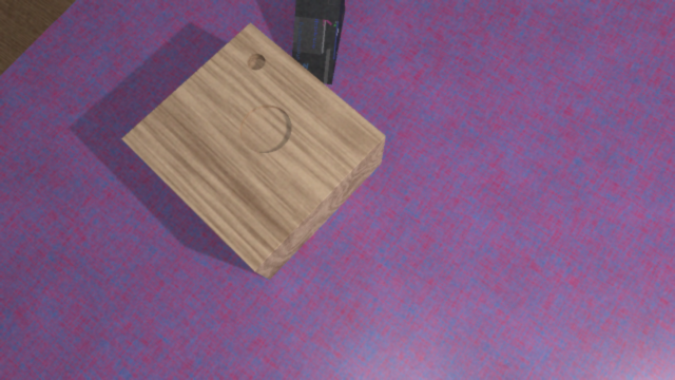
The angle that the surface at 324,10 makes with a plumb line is 54°.
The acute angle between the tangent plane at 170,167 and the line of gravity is 90°.
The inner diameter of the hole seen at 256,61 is 1.6 cm.
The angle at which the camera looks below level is 74°.
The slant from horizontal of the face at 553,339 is 0°.
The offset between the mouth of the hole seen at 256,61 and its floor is 0.9 cm.
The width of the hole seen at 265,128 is 4.4 cm.
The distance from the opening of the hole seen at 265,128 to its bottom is 0.5 cm.
